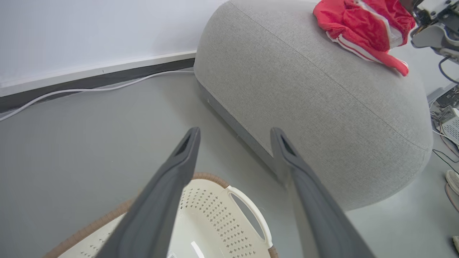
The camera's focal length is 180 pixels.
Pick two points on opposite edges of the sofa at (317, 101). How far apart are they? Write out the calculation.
True span ≈ 48.6 cm
Edge pixels: (207, 23), (418, 173)
Apparent span = √((418 − 207)² + (173 − 23)²) = 259 px
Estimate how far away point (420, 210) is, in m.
0.584
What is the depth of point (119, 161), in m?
0.365
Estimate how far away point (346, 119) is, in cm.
28.1
